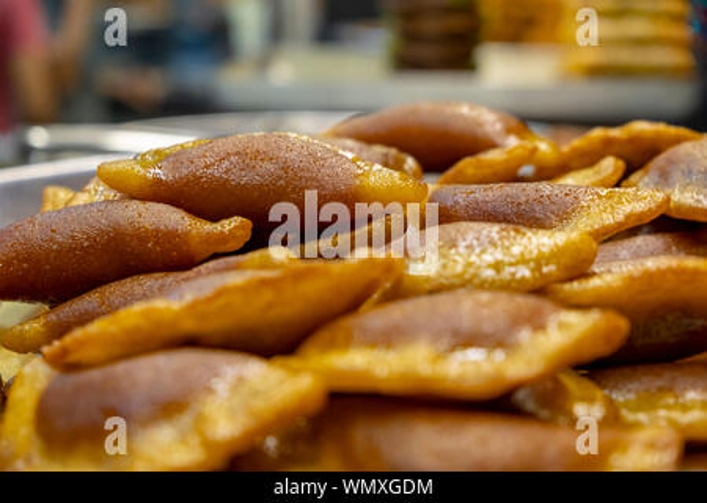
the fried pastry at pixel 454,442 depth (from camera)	0.283 meters
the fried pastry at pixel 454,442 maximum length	0.105 meters
